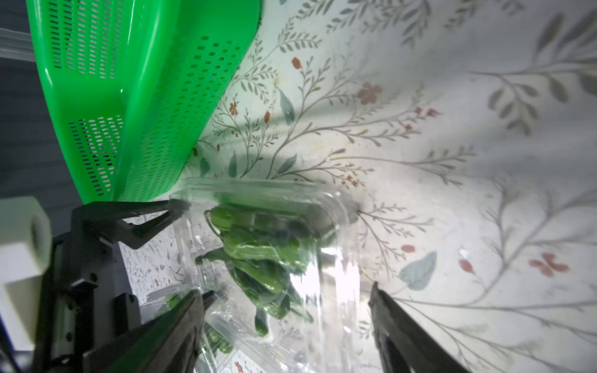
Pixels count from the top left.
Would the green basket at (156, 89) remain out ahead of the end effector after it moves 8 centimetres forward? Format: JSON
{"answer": true}
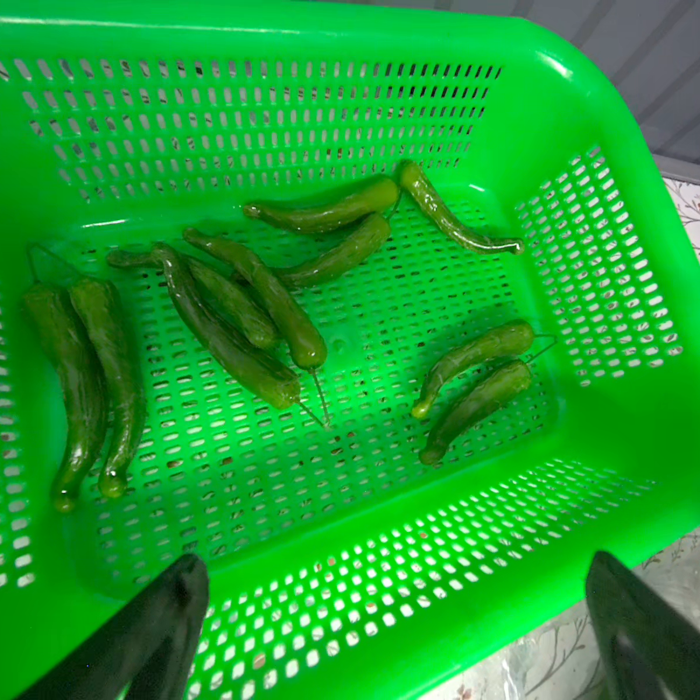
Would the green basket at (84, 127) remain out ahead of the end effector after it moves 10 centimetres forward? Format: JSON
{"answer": true}
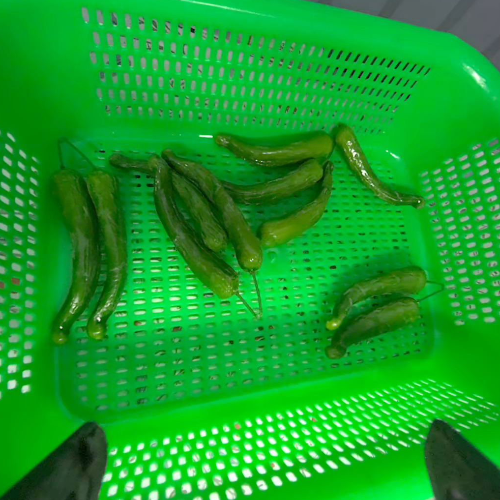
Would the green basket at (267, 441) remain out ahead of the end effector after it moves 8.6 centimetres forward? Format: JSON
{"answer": false}
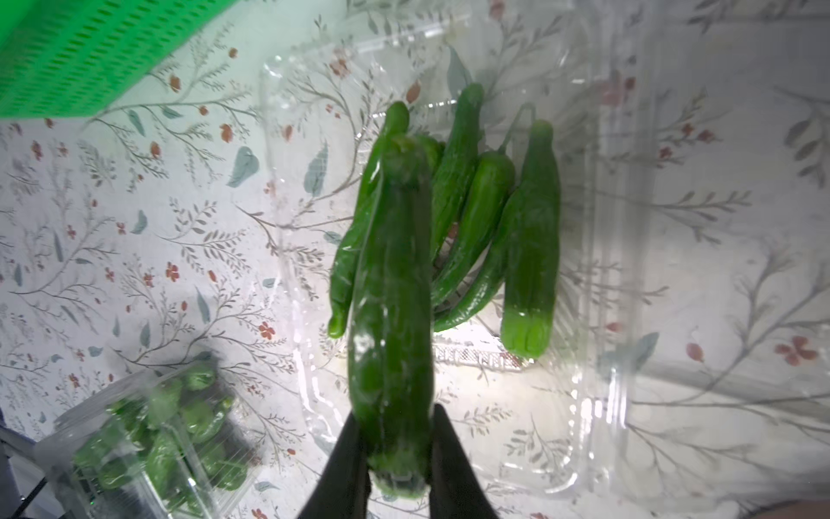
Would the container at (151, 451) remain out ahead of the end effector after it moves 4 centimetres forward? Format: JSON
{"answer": true}
